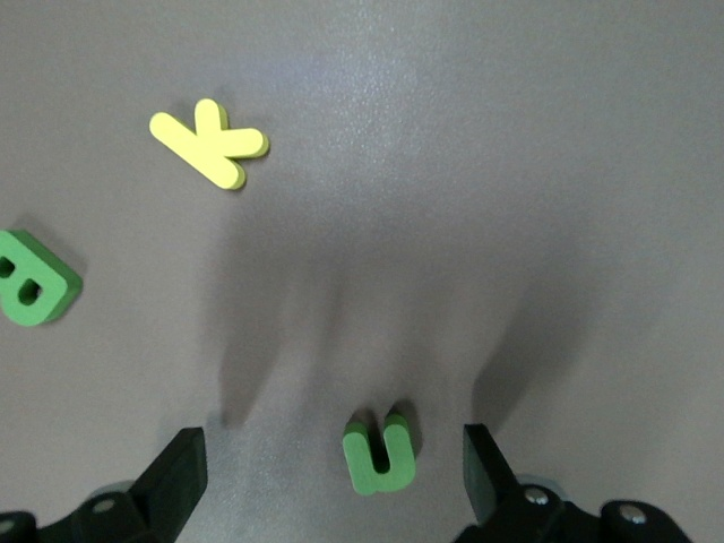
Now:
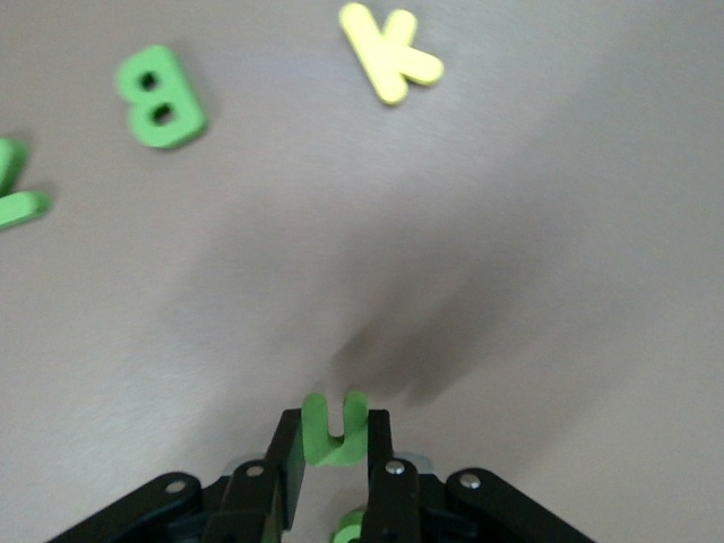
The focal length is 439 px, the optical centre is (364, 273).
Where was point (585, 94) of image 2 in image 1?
[416, 95]
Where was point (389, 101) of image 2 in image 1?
[230, 186]
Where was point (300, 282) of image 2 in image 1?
[231, 392]
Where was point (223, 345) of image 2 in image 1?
hidden
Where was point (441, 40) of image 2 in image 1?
[256, 108]
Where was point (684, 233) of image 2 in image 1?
[584, 182]
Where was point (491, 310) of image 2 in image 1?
[429, 341]
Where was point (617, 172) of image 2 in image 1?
[485, 153]
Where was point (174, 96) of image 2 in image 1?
[31, 271]
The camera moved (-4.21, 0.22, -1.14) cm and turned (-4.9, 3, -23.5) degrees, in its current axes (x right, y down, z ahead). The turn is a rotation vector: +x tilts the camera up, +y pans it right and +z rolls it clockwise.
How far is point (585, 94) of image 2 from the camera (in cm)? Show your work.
Same point in image 1: (416, 95)
Lens distortion: small
Without the rotation = (416, 95) rotated by (4.9, -3, 23.5) degrees = (471, 85)
Disparity in x = 471 - 585 = -114 px
Pixels from centre = 471 - 364 = 107 px
Depth = (focal length × move right - pixels from centre × move ahead) / disparity = (439 × (-4.21) - 107 × (-1.14)) / (-114) = (-1848.19 - (-121.98)) / (-114) = -1726.21 / (-114) = 15.1 cm
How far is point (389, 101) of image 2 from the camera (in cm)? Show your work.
Same point in image 1: (230, 186)
Lens distortion: small
Without the rotation = (230, 186) rotated by (4.9, -3, 23.5) degrees = (257, 92)
Disparity in x = 257 - 389 = -132 px
Pixels from centre = 257 - 364 = -107 px
Depth = (focal length × move right - pixels from centre × move ahead) / disparity = (439 × (-4.21) - (-107) × (-1.14)) / (-132) = (-1848.19 - 121.98) / (-132) = -1970.17 / (-132) = 14.9 cm
